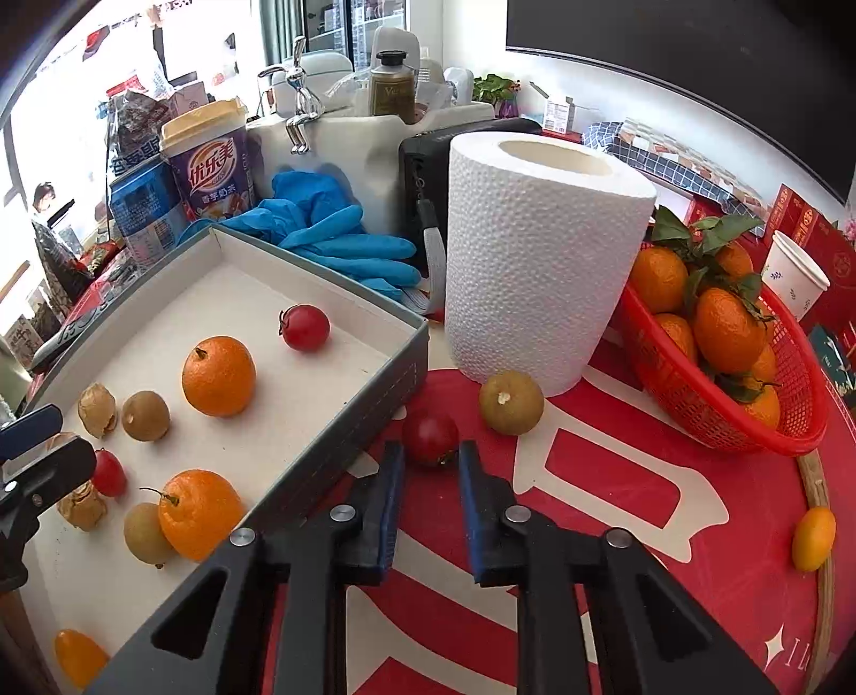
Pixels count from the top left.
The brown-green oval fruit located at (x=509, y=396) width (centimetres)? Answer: 2.5
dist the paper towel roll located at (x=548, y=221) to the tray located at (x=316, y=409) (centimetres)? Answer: 11.7
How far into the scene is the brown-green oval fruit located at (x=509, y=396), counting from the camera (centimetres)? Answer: 12.1
